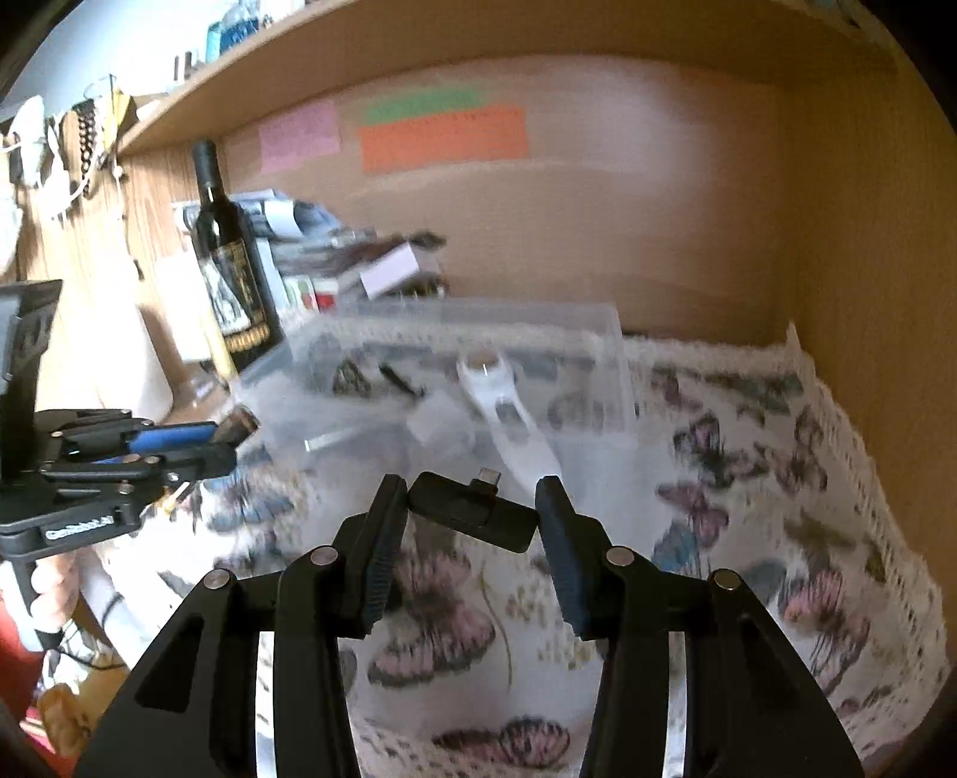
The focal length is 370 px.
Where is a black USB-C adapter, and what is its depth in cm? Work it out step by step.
Pixel: (473, 518)
Endpoints: (464, 534), (484, 480)
Size in pixels = √((484 − 464)² + (534 − 480)²) = 58 px
Physical size ≈ 1.9 cm
Depth = focal length × physical size / size in pixels = 370 × 1.9 / 58 = 12.1 cm
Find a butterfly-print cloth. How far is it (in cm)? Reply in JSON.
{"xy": [748, 509], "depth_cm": 18.3}
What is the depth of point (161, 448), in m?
0.147
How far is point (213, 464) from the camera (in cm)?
15.0
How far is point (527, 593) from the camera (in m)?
0.168
